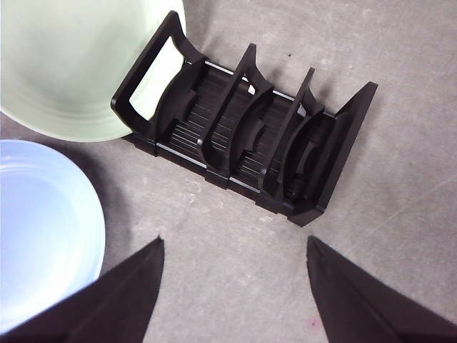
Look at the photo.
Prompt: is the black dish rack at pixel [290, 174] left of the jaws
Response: No.

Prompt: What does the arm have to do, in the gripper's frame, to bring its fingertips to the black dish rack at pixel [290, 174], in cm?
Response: Right 5.3 centimeters / down 4.1 centimeters / forward 17.6 centimeters.

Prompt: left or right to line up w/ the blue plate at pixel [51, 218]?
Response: Left.

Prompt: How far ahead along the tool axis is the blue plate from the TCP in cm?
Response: 16.1 centimeters.

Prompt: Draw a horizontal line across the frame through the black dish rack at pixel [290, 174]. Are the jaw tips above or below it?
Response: Below.

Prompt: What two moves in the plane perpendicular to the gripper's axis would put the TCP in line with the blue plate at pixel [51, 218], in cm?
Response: Left 17.0 centimeters / down 7.8 centimeters.

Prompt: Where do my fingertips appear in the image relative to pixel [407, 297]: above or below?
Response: Above.

